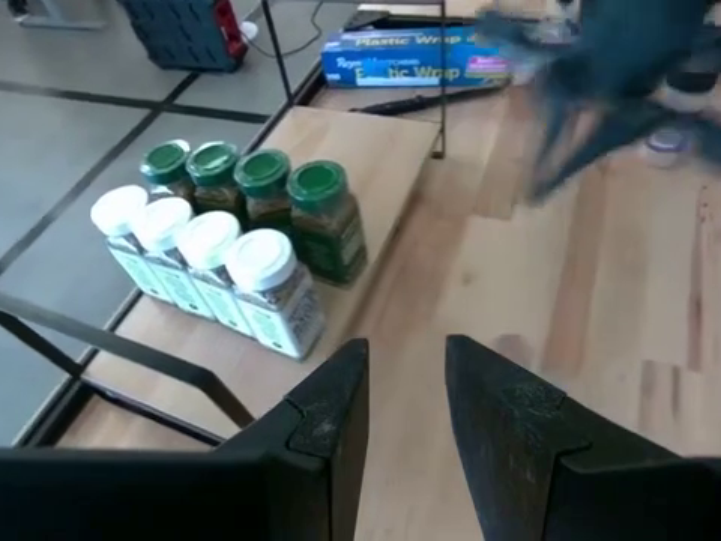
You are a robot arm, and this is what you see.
Which border of the frame, left or right, lies furthest from the green-capped jar at (212, 160)?
Options: right | left
right

Would an arrow drawn from the gripper pointing toward the green-capped jar at (212, 160) aim to the right or left?
Options: left | right
left

